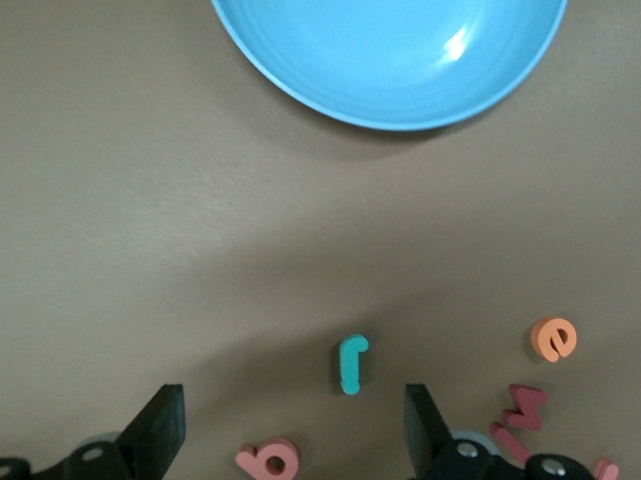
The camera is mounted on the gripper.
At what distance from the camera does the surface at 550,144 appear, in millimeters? Its depth is about 256 mm.
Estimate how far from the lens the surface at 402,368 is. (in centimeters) It's roughly 24.5 cm from the lens.
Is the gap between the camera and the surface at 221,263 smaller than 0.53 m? Yep
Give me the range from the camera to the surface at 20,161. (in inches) The surface at 20,161 sits about 8.6 in away.
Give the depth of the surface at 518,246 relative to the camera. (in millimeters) Approximately 254 mm.
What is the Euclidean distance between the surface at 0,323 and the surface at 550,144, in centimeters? approx 33.4 cm
